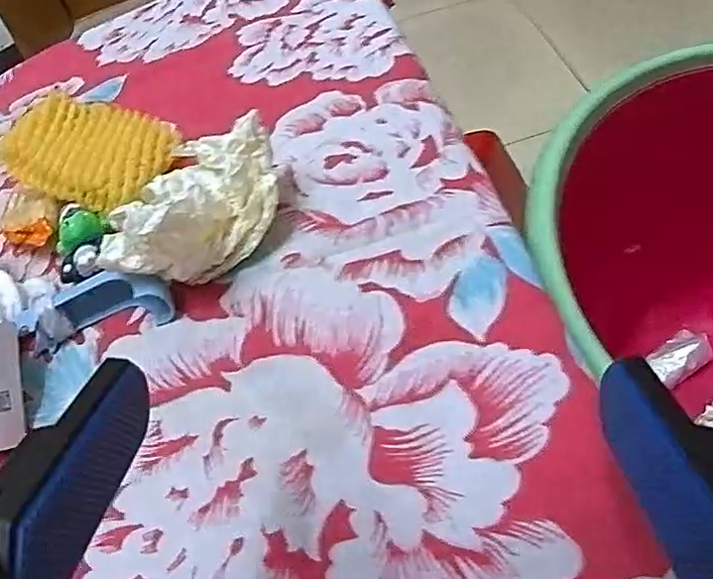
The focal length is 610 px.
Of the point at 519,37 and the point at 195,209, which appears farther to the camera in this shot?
the point at 519,37

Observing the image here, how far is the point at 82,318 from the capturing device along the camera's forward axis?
238 millimetres

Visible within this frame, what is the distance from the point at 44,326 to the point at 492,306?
0.573 ft

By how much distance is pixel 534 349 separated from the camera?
0.594 ft

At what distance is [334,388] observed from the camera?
195 mm

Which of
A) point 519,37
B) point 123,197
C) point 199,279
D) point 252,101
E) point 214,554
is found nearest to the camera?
point 214,554

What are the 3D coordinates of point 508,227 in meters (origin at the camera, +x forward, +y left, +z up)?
(0.211, -0.054, 0.021)

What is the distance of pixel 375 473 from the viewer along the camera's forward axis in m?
0.174

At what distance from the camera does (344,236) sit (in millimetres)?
229

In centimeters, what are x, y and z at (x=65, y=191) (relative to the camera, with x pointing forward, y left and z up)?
(25.6, 13.4, 4.1)

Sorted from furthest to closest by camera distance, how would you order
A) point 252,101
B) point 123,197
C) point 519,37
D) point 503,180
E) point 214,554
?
point 519,37 > point 503,180 > point 252,101 > point 123,197 > point 214,554

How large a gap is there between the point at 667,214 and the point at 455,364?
0.823 feet

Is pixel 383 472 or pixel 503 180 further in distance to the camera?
pixel 503 180

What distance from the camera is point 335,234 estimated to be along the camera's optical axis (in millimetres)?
230

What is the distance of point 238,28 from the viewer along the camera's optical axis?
13.99 inches

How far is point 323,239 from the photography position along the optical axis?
0.757ft

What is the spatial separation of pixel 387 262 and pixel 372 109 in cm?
9.1

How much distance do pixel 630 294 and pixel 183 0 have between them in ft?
1.293

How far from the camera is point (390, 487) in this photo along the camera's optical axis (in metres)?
0.170

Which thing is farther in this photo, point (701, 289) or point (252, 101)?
point (701, 289)

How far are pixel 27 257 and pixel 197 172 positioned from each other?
0.124 metres

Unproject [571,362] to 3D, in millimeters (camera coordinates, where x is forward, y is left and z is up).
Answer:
(175, -64, -23)

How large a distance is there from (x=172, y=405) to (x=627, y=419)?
15.6 centimetres
